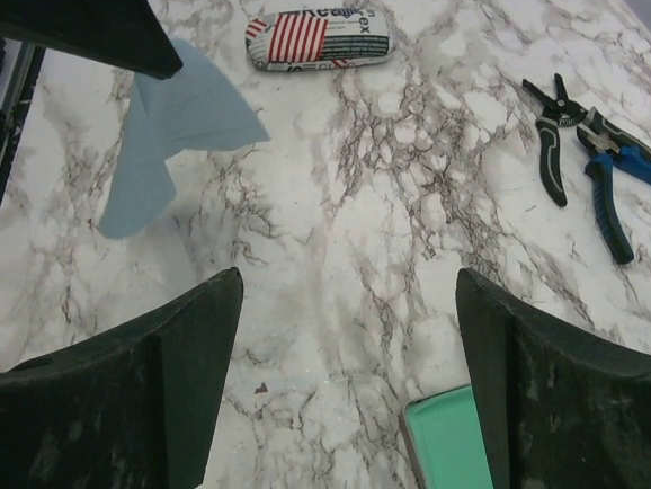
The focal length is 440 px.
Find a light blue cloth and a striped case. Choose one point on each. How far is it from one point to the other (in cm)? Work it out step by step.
Light blue cloth: at (192, 110), depth ≈ 23.6 cm
Striped case: at (319, 38), depth ≈ 45.2 cm
Gap in the image plane ≈ 13.7 cm
Depth gap = 45.2 − 23.6 = 21.6 cm
Straight-line distance = √(gap in the image plane² + depth gap²) = √(13.7² + 21.6²) = 25.6 cm
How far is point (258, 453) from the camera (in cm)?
29.1
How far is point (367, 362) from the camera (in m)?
0.327
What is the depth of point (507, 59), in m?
0.511
